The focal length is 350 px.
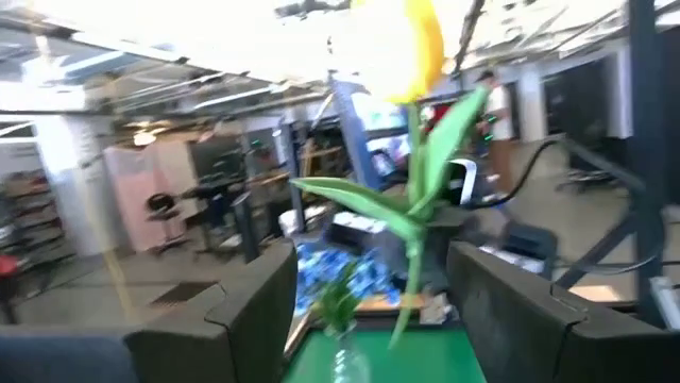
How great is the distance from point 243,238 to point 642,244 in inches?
95.06

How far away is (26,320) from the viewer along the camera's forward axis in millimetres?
3467

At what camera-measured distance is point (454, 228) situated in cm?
24.5

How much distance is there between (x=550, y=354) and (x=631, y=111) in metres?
0.75

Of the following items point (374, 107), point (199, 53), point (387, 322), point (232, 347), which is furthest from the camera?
point (199, 53)

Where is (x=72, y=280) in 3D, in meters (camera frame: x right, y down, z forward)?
(-3.622, 1.145, 4.558)

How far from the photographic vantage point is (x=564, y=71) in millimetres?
4902

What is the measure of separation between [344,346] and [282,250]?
585 millimetres

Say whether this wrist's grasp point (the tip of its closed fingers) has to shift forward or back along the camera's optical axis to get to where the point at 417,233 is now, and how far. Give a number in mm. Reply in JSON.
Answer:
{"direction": "forward", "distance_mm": 103}

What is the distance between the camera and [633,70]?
592 mm

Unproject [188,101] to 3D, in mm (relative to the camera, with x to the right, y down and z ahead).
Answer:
(-2441, -1472, 5411)

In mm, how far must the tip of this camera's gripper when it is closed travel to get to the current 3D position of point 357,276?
411

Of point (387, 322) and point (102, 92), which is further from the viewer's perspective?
point (102, 92)

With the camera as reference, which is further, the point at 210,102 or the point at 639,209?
the point at 210,102

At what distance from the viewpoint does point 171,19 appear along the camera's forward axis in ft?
10.09

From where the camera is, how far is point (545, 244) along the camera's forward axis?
0.867 ft

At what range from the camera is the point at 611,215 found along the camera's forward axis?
3740mm

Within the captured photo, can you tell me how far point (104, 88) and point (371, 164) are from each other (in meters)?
5.70

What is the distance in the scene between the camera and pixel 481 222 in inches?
10.29

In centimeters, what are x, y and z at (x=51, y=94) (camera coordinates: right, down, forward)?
(-406.6, -140.3, 474.3)

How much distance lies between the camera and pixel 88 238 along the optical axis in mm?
5345

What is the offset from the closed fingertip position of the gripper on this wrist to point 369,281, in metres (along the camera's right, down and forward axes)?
(0.028, 0.106, 0.390)

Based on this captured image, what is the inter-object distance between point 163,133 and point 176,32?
2575 mm

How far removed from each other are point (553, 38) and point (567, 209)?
2.50 metres

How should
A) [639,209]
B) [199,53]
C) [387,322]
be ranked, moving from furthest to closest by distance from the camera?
1. [199,53]
2. [387,322]
3. [639,209]

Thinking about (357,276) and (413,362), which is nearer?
(357,276)

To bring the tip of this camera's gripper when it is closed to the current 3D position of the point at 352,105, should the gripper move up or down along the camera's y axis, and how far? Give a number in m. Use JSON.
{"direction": "up", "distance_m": 0.315}
